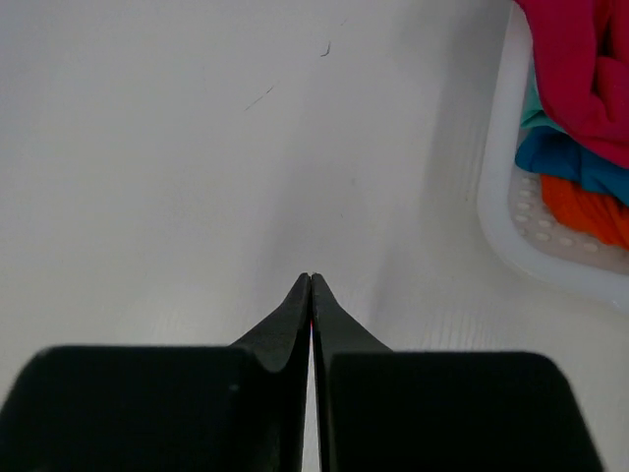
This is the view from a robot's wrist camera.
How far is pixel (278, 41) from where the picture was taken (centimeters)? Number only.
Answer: 33.4
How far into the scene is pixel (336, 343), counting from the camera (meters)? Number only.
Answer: 0.082
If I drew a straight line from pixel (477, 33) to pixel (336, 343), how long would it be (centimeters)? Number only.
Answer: 31.6
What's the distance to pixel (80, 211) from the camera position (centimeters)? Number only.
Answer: 33.1
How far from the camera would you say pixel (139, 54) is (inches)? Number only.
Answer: 14.0
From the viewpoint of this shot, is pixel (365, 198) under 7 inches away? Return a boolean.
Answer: False
